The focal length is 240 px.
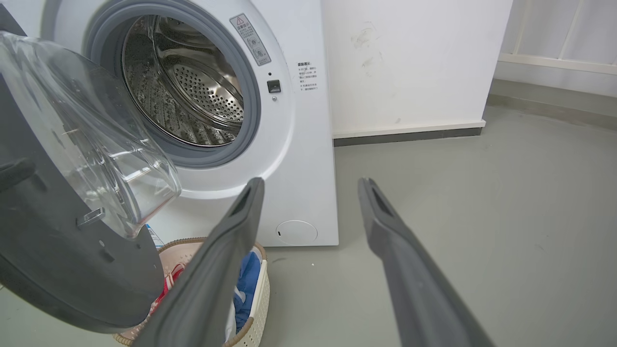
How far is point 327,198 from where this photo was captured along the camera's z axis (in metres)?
0.571

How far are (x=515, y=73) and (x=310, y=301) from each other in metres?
1.653

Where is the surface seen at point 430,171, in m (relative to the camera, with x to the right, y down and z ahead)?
(0.488, 0.003, 0.933)

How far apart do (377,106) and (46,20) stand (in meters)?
0.999

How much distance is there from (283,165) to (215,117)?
0.490m

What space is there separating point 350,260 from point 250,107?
48.8cm

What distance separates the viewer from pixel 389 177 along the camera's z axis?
36.88 inches

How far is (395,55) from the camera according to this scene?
0.913 m

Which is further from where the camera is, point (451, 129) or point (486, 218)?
point (451, 129)

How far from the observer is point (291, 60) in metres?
0.391

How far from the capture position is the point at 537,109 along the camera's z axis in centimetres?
118.9

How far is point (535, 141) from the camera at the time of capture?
0.996m

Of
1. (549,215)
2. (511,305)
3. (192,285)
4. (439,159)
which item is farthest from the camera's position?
(439,159)

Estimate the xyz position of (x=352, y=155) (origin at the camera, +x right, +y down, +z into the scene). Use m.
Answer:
(0.210, -0.072, 1.095)

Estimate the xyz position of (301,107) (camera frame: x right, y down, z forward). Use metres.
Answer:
(-0.009, -0.116, 0.438)

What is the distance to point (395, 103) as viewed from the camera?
1.021 metres

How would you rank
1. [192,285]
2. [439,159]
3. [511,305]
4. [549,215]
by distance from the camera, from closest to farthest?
1. [192,285]
2. [511,305]
3. [549,215]
4. [439,159]

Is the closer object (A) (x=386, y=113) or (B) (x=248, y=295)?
(B) (x=248, y=295)

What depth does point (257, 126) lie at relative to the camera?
49.3 centimetres

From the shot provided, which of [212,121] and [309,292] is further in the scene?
[212,121]

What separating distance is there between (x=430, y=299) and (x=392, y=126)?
110.8cm

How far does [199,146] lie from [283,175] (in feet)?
0.744

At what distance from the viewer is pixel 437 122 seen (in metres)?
1.057
